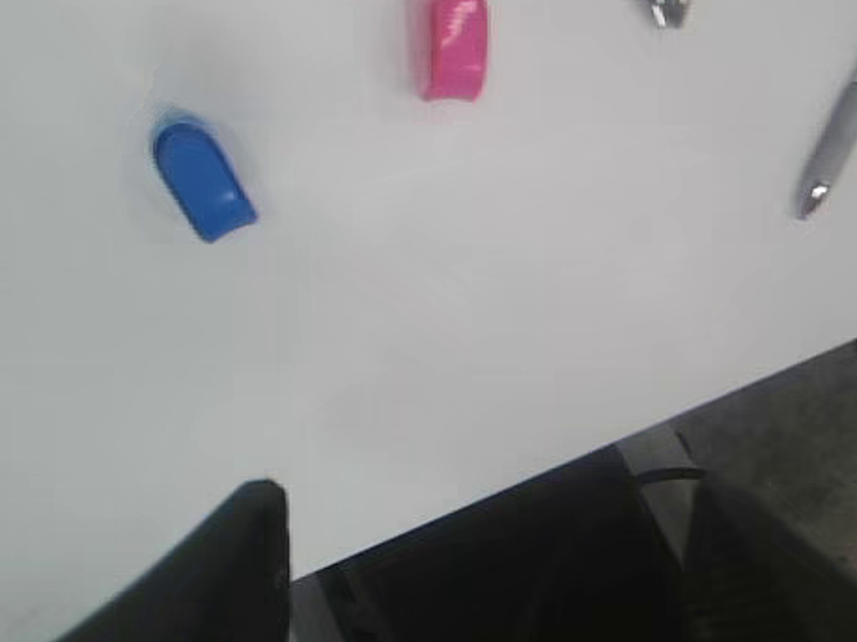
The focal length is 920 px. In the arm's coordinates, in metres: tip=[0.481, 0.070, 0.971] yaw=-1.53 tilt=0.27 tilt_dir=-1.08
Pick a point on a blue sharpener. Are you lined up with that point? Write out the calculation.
Blue sharpener: pixel (193, 165)
Spot straight below the gripper: (338, 248)
Error right in the picture ~ -0.044 m
Error up in the picture ~ 0.033 m
Picture right, in the arm's axes = (cos(yaw), sin(yaw)) = (cos(-1.53), sin(-1.53)) = (0.041, -0.999)
Picture up, in the arm's axes = (-sin(yaw), cos(yaw)) = (0.999, 0.041)
Move = error right * picture right + error up * picture up = -0.044 * (0.041, -0.999) + 0.033 * (0.999, 0.041) = (0.031, 0.045) m
Target = tip + move = (0.481, 0.070) + (0.031, 0.045) = (0.512, 0.115) m
Length of the move = sqrt(0.031**2 + 0.045**2) = 0.055 m
Lined up (within 0.02 m)? 0.055 >= 0.02, so no
